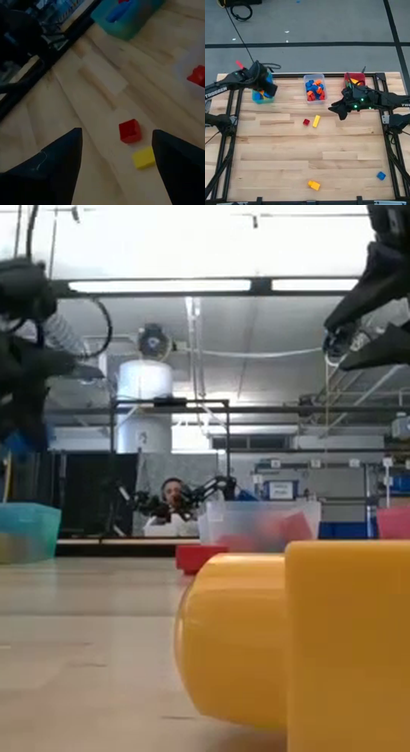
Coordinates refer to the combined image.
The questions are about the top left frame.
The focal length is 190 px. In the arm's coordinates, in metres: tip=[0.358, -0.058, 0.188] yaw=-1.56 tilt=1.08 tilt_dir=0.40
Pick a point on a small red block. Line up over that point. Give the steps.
Small red block: at (130, 130)
Where the gripper would land: (197, 186)
Offset right in the picture ~ -0.077 m
Offset up in the picture ~ 0.091 m
Picture right, in the arm's axes = (cos(yaw), sin(yaw)) = (cos(-1.56), sin(-1.56)) = (0.011, -1.000)
Picture up, in the arm's axes = (-sin(yaw), cos(yaw)) = (1.000, 0.011)
Move = offset right * picture right + offset up * picture up = -0.077 * (0.011, -1.000) + 0.091 * (1.000, 0.011) = (0.090, 0.078) m
Goal = tip + move = (0.358, -0.058) + (0.090, 0.078) = (0.448, 0.020) m
Length of the move = sqrt(0.090**2 + 0.078**2) = 0.119 m
Lined up before moving (within 0.02 m)? 0.119 >= 0.02, so no
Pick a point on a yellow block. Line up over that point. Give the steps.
Yellow block: at (144, 158)
Where the gripper would land: (197, 186)
Offset right in the picture ~ -0.062 m
Offset up in the picture ~ 0.045 m
Picture right, in the arm's axes = (cos(yaw), sin(yaw)) = (cos(-1.56), sin(-1.56)) = (0.011, -1.000)
Picture up, in the arm's axes = (-sin(yaw), cos(yaw)) = (1.000, 0.011)
Move = offset right * picture right + offset up * picture up = -0.062 * (0.011, -1.000) + 0.045 * (1.000, 0.011) = (0.044, 0.062) m
Goal = tip + move = (0.358, -0.058) + (0.044, 0.062) = (0.402, 0.004) m
Length of the move = sqrt(0.044**2 + 0.062**2) = 0.076 m
Lined up before moving (within 0.02 m)? 0.076 >= 0.02, so no
